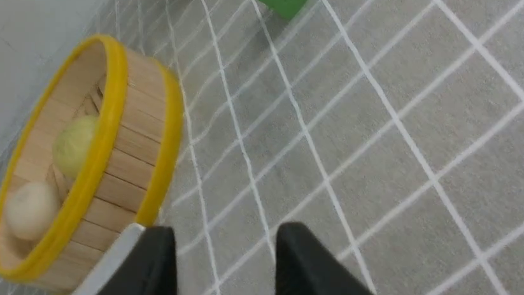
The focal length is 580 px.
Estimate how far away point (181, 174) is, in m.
0.430
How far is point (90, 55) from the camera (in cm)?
55.8
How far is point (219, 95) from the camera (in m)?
0.428
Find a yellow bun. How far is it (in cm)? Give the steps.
Position in the image: (70, 148)
Edge pixels: (63, 173), (81, 116)
Apparent size = √((81 - 63)² + (173 - 116)²) = 60 px
Physical size ≈ 5.1 cm
Depth = focal length · physical size / apparent size = 580 · 5.1 / 60 = 49.3 cm
